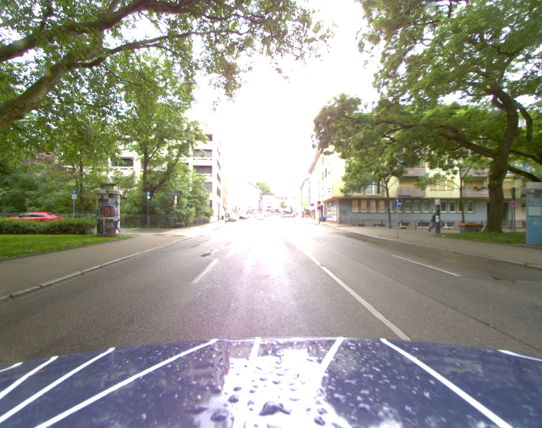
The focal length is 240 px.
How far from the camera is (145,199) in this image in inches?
942

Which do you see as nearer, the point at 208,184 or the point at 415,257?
the point at 415,257

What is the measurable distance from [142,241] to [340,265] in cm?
1147

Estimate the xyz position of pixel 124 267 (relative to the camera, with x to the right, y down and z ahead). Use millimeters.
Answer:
(-4842, 1754, 7750)

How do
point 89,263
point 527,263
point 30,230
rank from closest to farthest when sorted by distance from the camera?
point 89,263
point 527,263
point 30,230

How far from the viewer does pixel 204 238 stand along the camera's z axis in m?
16.9

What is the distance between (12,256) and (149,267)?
15.3 feet

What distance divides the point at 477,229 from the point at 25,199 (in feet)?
132

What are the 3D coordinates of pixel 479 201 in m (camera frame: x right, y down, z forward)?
(29.83, -1.74, 36.79)

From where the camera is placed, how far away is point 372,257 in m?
9.51

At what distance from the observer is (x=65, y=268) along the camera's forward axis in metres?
7.01

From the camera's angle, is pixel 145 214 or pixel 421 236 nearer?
pixel 421 236

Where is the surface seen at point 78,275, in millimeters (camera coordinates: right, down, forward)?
(-5326, 1697, 6441)

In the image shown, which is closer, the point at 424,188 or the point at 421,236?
the point at 421,236

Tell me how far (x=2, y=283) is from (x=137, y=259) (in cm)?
383

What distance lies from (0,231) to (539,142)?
34.2m

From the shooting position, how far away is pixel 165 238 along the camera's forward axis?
50.5ft

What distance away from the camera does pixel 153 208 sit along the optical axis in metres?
24.1

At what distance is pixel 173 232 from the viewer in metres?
20.3

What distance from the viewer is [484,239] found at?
13560mm

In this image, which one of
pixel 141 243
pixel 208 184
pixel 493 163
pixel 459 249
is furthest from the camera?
pixel 208 184

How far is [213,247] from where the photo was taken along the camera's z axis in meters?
12.0

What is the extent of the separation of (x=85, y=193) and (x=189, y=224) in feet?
37.7
